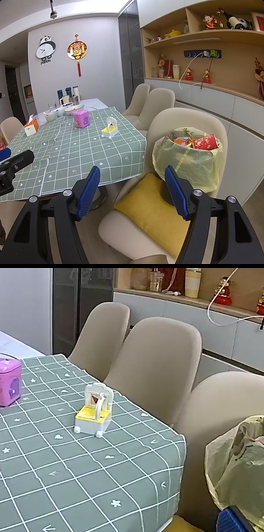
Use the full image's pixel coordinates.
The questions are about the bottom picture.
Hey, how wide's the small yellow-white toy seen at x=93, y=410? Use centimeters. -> Something like 6.1 cm.
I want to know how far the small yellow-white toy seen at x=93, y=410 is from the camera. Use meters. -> It's about 0.576 m away.
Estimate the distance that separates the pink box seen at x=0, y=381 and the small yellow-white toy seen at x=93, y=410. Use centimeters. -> Looks like 20.6 cm.
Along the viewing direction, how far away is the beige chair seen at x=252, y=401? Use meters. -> It's 0.575 m away.
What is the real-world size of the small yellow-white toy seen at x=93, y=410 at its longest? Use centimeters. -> About 9.9 cm.
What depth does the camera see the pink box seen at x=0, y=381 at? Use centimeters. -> The pink box seen at x=0, y=381 sits about 59.0 cm away.
